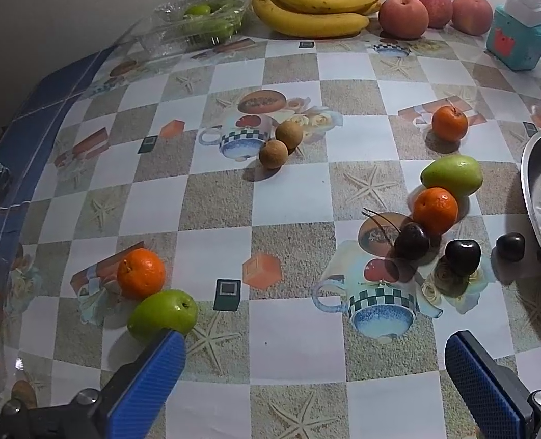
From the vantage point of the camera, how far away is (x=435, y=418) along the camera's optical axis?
16.0cm

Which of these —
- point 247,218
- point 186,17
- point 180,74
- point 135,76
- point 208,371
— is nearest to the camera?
point 208,371

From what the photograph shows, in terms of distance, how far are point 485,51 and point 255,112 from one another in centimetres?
37.9

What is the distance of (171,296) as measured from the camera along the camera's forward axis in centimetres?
20.9

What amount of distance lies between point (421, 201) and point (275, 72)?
0.246 m

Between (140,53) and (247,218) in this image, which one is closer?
(247,218)

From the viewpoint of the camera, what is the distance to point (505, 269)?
0.664 ft

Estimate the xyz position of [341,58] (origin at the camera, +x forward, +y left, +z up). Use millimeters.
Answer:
(357, -84, 209)

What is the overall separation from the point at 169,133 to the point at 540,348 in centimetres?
42.0

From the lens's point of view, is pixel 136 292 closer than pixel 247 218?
Yes

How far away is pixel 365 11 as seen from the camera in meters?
0.380

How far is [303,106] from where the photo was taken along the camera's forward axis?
0.323 metres

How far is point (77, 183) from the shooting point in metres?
0.330

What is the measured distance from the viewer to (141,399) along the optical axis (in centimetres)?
7.6

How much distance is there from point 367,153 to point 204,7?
0.411 m

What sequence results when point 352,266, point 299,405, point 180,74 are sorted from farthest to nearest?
point 180,74, point 352,266, point 299,405

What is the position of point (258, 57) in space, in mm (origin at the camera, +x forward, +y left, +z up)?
(382, 22, 217)

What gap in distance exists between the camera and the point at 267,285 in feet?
0.760

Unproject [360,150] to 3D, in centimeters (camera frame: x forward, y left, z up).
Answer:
(28.2, -8.4, 6.6)

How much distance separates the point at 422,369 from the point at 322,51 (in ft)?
1.254

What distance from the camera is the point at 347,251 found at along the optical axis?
9.27 inches
